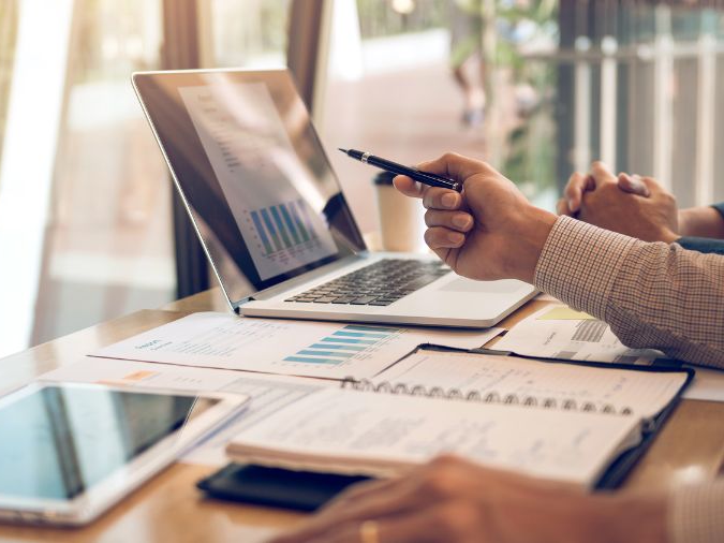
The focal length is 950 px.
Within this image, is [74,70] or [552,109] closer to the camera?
[74,70]

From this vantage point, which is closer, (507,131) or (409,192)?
(409,192)

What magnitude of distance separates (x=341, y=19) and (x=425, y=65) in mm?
1059

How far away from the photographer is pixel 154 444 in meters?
0.69

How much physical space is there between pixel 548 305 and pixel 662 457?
0.51 m

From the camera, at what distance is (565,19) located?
4.25 metres

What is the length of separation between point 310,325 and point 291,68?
1.92 metres

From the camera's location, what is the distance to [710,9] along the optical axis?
14.0ft

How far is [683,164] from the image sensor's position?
3.95m

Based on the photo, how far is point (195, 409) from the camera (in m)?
0.75

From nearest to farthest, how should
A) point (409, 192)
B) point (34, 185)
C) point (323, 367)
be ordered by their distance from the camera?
point (323, 367)
point (409, 192)
point (34, 185)

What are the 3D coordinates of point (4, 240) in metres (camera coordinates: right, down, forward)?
(-0.92, -0.08, 2.44)

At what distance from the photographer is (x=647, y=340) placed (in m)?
0.92

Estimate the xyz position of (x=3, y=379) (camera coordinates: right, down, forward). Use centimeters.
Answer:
(-34, 10, 91)

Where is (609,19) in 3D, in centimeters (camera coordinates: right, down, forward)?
(108, -109, 413)

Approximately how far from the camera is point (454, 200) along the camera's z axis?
40.8 inches

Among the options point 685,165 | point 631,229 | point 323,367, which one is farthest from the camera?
point 685,165

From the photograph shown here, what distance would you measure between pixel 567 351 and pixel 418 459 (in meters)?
0.37

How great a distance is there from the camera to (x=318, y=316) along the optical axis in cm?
110

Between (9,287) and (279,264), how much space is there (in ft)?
4.93

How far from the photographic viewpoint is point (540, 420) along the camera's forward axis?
0.68 metres

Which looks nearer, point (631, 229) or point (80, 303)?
point (631, 229)

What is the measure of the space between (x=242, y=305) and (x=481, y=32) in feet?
11.2
